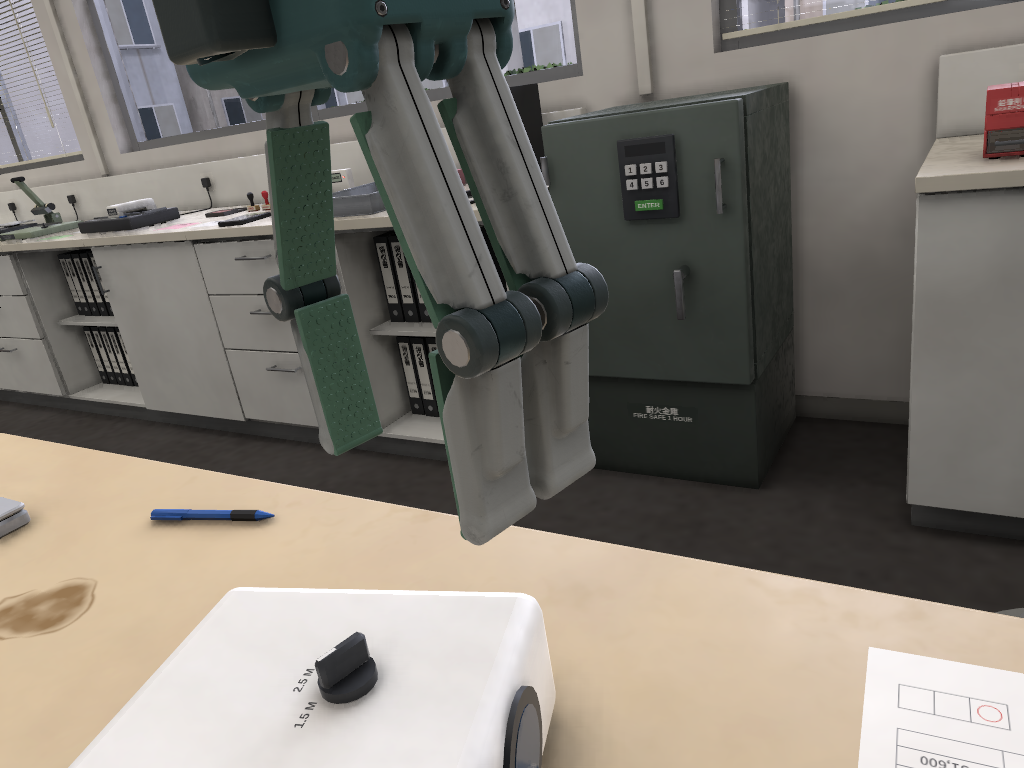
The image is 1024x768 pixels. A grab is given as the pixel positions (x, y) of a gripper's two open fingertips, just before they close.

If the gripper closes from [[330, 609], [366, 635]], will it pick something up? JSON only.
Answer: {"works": false, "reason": "misses"}

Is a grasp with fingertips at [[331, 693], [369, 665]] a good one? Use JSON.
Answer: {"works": false, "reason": "too_narrow"}

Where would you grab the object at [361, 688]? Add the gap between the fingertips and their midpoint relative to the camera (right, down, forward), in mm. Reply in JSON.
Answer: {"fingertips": [[300, 716], [396, 644]], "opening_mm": 56, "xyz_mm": [-76, 140, 361]}

